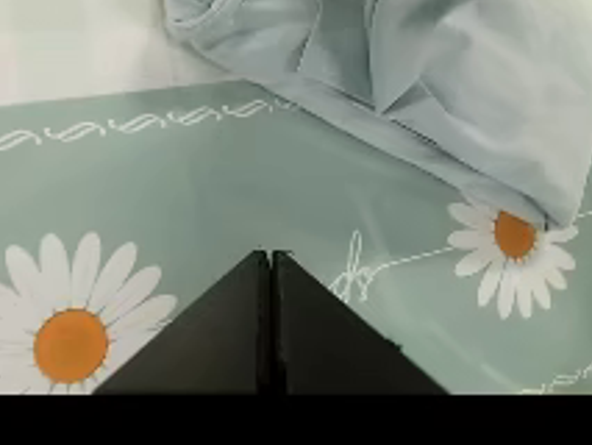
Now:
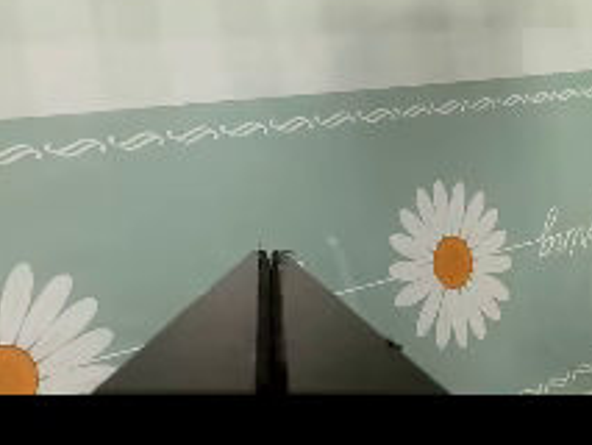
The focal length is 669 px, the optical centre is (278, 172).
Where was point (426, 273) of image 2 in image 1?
[487, 243]
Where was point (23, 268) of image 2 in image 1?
[92, 237]
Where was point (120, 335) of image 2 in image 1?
[183, 300]
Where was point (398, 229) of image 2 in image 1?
[457, 199]
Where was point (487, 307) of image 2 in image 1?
[552, 277]
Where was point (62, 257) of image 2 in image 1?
[127, 227]
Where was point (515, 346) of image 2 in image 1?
[583, 317]
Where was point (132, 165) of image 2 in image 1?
[189, 139]
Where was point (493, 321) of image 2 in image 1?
[559, 291]
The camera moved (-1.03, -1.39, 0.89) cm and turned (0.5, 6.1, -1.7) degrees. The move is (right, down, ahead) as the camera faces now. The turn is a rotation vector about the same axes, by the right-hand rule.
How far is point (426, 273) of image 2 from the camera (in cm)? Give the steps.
Same point in image 1: (487, 243)
Lens distortion: small
With the camera's turn undone = (487, 243) rotated by (-0.5, -6.1, 1.7) degrees = (409, 252)
Shift in y = 252 − 273 = -21 px
Pixels from centre = 252 − 172 = 80 px
Depth = (focal length × move down − pixels from centre × move ahead) / shift = (669 × (-1.39) − 80 × 0.89) / (-21) = (-929.91 − 71.2) / (-21) = -1001.11 / (-21) = 47.7 cm
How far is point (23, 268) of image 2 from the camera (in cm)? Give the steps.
Same point in image 1: (92, 237)
Lens distortion: small
With the camera's turn undone = (92, 237) rotated by (-0.5, -6.1, 1.7) degrees = (10, 239)
Shift in y = 239 − 268 = -29 px
Pixels from centre = 239 − 172 = 67 px
Depth = (focal length × move down − pixels from centre × move ahead) / shift = (669 × (-1.39) − 67 × 0.89) / (-29) = (-929.91 − 59.63) / (-29) = -989.54 / (-29) = 34.1 cm
